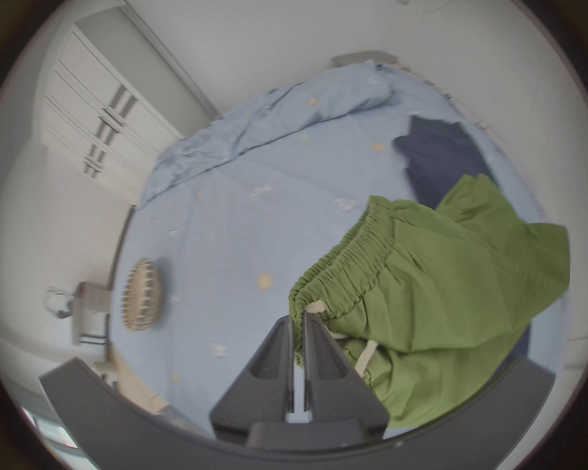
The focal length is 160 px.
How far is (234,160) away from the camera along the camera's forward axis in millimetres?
541

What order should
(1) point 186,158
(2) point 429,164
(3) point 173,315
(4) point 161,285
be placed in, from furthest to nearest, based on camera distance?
(1) point 186,158 > (4) point 161,285 > (3) point 173,315 > (2) point 429,164

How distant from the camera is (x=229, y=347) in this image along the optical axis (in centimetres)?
28.8

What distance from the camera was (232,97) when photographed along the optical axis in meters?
1.109

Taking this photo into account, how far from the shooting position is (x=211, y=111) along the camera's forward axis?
46.94 inches

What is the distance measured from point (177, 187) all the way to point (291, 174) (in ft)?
2.046

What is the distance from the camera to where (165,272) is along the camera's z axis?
455 millimetres

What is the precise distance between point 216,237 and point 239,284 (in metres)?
0.162

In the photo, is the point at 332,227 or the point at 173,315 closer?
the point at 332,227

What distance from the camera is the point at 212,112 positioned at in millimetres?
1201

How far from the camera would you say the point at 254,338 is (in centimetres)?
28.0

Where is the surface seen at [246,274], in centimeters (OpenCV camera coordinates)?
(-10.5, 8.8, 34.0)

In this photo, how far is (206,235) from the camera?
0.439 metres

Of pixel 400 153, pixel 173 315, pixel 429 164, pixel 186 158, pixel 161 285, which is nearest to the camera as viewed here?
pixel 429 164

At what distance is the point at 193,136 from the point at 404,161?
111.8 cm

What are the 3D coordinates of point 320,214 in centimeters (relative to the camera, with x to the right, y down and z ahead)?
(5.6, -4.4, 33.2)

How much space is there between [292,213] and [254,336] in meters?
0.273

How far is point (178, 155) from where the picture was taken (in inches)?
26.84

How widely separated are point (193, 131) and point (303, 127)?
1123 mm

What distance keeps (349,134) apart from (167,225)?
751 mm

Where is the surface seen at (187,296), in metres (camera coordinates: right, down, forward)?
(-0.298, 0.173, 0.381)

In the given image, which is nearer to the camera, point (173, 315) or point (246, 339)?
point (246, 339)

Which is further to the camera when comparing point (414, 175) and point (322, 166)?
point (322, 166)
